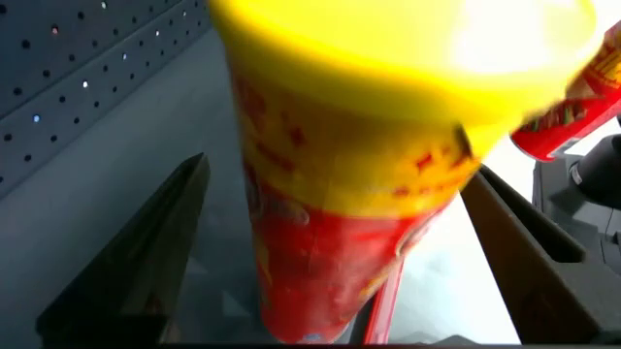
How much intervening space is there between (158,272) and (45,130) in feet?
0.895

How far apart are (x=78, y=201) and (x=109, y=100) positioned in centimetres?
11.7

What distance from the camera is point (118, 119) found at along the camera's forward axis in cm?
31.9

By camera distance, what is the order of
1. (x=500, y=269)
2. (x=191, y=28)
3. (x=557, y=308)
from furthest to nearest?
1. (x=191, y=28)
2. (x=500, y=269)
3. (x=557, y=308)

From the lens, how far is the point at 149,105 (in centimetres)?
33.5

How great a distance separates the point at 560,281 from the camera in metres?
0.074

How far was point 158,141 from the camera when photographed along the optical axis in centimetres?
30.5

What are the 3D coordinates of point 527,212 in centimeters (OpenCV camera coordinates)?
(6.4, 1.0, 9.3)

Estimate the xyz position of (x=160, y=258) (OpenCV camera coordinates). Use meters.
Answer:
(-0.040, 0.021, 0.084)

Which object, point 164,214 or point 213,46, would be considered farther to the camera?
point 213,46

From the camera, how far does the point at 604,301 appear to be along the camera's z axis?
0.069m

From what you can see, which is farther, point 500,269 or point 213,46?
point 213,46

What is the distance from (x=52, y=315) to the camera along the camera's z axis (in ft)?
0.209

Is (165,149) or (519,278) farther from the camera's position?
(165,149)

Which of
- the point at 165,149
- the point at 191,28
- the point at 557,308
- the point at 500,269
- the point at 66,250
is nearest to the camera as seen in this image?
the point at 557,308

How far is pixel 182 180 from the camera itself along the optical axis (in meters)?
0.104

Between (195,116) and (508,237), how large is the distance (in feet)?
1.007

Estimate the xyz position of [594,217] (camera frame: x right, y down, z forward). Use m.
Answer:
(0.373, 0.049, 0.414)

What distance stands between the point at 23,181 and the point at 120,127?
8.9 cm

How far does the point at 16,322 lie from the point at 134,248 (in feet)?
0.684

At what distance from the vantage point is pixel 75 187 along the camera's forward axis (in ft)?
0.878

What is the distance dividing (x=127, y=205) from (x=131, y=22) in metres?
0.192

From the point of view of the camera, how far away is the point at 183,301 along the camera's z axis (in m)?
0.218
